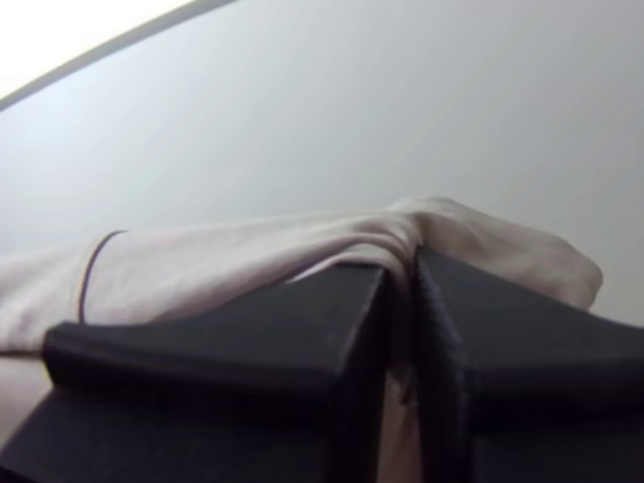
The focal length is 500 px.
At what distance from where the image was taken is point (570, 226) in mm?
579

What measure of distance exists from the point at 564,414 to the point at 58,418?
4.7 centimetres

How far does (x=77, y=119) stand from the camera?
88.5cm

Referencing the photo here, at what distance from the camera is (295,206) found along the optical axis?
70.8 cm

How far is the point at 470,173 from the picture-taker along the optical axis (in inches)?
24.61

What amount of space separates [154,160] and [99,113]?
0.182m

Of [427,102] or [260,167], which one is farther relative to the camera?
[260,167]

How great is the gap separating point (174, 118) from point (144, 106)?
0.258 ft

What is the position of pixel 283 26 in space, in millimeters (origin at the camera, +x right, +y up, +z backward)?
(-68, 332, -730)

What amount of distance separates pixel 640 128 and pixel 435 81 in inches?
11.44

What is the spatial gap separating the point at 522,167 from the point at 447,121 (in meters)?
0.120

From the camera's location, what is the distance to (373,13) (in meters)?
0.678

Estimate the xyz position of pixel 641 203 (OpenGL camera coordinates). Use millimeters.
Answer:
(406, 32, -546)

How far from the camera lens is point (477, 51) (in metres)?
0.623

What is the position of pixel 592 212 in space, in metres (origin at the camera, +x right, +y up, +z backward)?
(0.341, 0.025, -0.569)

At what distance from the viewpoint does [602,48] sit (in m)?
0.560

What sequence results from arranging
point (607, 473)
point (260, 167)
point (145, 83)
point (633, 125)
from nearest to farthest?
point (607, 473) < point (633, 125) < point (260, 167) < point (145, 83)

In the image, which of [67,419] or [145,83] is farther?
[145,83]

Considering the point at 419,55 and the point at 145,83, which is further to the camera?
the point at 145,83

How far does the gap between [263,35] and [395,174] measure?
31.6 cm

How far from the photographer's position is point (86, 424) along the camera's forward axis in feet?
0.139

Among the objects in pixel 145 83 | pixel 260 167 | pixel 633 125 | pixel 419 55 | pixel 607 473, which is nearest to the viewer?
pixel 607 473

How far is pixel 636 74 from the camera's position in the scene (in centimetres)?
54.4
